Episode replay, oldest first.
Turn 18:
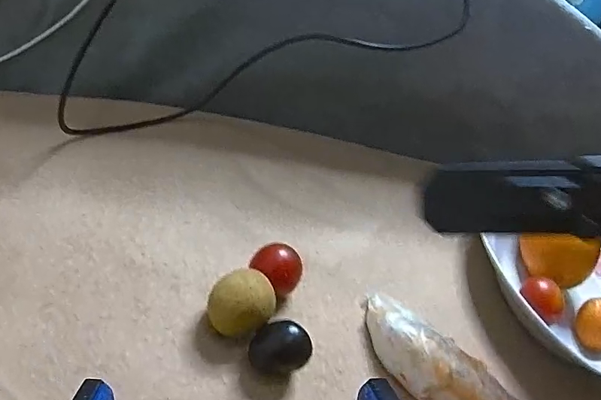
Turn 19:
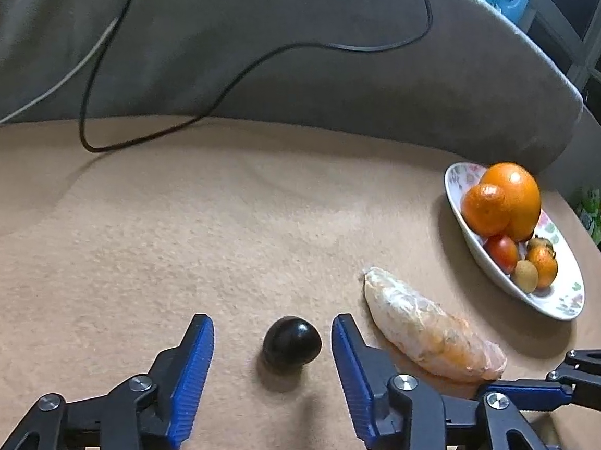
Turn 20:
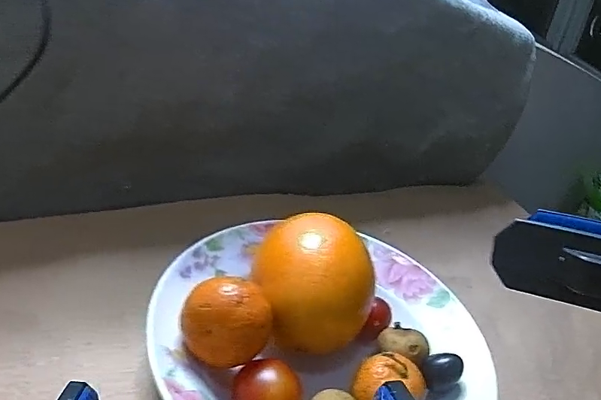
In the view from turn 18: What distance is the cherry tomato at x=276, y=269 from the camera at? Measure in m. 0.201
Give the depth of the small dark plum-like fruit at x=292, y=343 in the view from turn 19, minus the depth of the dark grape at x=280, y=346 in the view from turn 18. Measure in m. -0.048
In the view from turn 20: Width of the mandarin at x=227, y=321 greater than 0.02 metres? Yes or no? yes
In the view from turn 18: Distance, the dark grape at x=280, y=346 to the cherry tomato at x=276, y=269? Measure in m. 0.040
